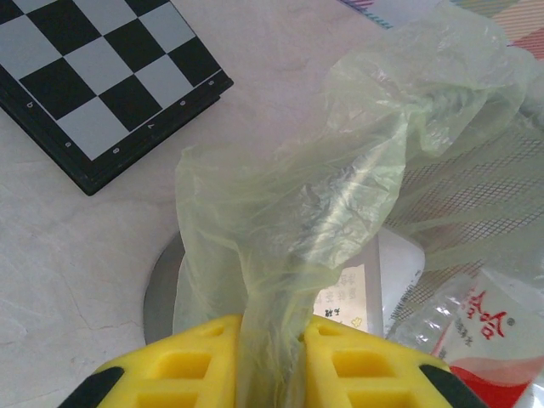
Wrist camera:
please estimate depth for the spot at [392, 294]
It's roughly 0.213 m from the lens.
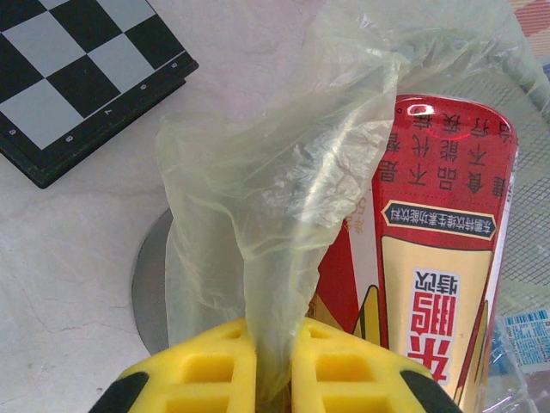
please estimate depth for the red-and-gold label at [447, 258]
It's roughly 0.100 m from the lens.
